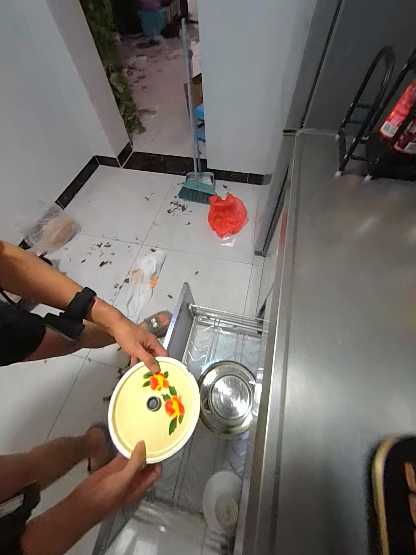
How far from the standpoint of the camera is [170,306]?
128.5 cm

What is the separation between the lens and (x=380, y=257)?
2.178 ft

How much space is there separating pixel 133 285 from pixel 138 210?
2.857 feet

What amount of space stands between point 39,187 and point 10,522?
78.95 inches

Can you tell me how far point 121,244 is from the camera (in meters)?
1.508

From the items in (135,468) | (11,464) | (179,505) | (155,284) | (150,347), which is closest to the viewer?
(135,468)

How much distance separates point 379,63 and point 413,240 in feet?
1.452

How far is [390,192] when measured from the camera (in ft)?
1.883

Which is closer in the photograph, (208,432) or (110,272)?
(208,432)

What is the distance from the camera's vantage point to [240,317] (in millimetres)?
1017

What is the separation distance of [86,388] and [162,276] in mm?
708

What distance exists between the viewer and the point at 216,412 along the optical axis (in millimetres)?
799

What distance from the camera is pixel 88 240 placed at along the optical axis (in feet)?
5.064

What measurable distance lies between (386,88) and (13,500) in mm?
1046

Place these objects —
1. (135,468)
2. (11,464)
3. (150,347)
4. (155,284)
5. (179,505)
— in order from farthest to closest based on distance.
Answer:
(155,284)
(179,505)
(11,464)
(150,347)
(135,468)

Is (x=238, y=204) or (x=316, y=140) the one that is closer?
(x=316, y=140)

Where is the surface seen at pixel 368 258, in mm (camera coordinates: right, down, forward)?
(534, -64, 693)

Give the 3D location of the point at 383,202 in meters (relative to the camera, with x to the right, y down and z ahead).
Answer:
(0.506, -0.218, 0.600)

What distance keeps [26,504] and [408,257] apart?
97.0cm

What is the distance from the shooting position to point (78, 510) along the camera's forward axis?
305mm

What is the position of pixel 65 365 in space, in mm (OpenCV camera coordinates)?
(-755, 465, 1091)

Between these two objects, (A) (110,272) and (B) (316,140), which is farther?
(A) (110,272)

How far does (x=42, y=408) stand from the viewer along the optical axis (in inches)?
36.79
